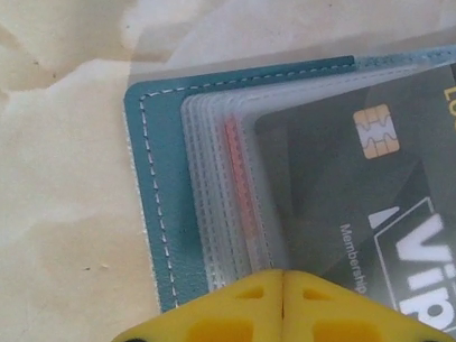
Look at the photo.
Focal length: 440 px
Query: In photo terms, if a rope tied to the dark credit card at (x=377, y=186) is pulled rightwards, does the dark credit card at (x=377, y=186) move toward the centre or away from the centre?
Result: away from the centre
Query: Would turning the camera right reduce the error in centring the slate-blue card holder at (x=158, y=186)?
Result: no
